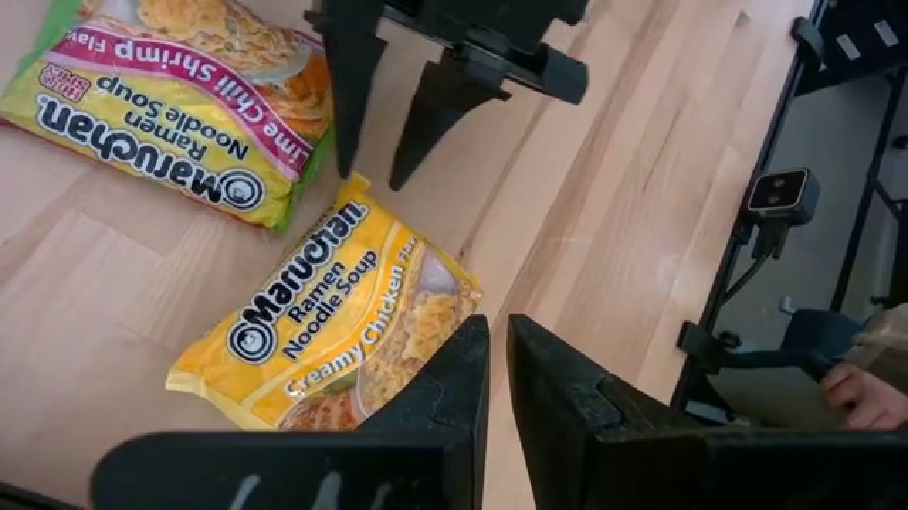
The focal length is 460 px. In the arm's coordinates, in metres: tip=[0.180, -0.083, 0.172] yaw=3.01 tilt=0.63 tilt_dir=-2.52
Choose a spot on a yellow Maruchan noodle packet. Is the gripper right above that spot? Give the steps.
Yellow Maruchan noodle packet: pixel (314, 354)
Where the gripper would land: (347, 313)
Gap right in the image: about -0.016 m
Gap up in the image: about -0.020 m
Image right, in the arm's axes = (cos(yaw), sin(yaw)) = (cos(3.01), sin(3.01)) = (-0.991, 0.131)
Image up, in the arm's axes = (-sin(yaw), cos(yaw)) = (-0.131, -0.991)
Move = gap right * image right + gap up * image up = -0.016 * (-0.991, 0.131) + (-0.020) * (-0.131, -0.991) = (0.018, 0.018) m
Target = tip + move = (0.180, -0.083) + (0.018, 0.018) = (0.198, -0.065) m
Length of the move = sqrt(0.018^2 + 0.018^2) = 0.025 m
Lined up (within 0.02 m)? 0.025 >= 0.02, so no
